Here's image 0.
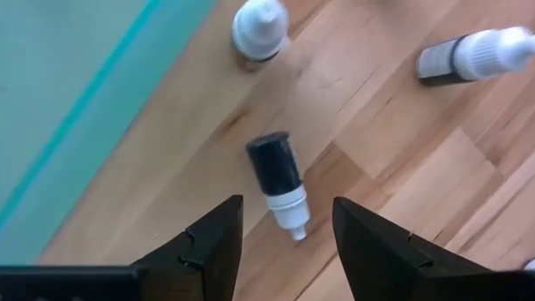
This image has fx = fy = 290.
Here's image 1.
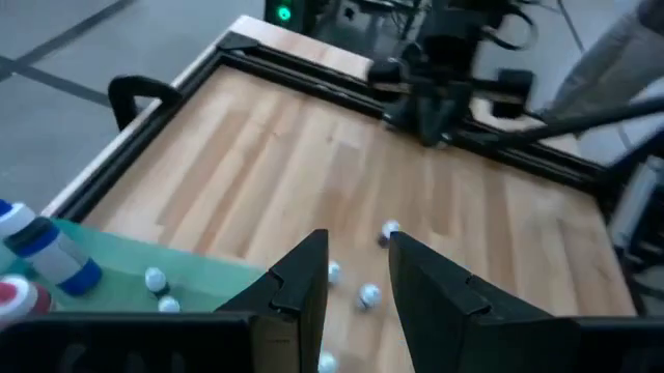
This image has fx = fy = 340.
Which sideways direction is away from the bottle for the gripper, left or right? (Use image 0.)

left

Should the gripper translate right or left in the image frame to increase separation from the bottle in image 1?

right

